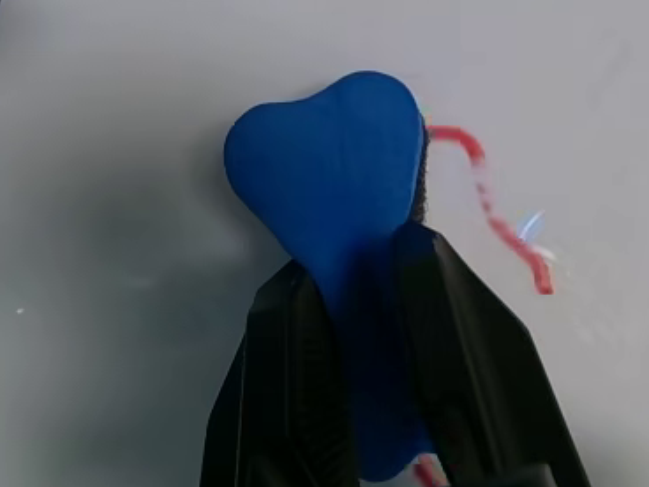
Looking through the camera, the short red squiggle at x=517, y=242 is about six inches away.
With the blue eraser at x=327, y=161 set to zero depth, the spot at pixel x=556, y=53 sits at one inch.
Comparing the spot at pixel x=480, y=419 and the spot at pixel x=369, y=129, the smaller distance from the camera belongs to the spot at pixel x=480, y=419.
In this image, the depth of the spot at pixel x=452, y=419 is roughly three inches.
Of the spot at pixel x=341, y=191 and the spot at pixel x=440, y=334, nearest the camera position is the spot at pixel x=440, y=334.
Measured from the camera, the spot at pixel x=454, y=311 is four inches away.
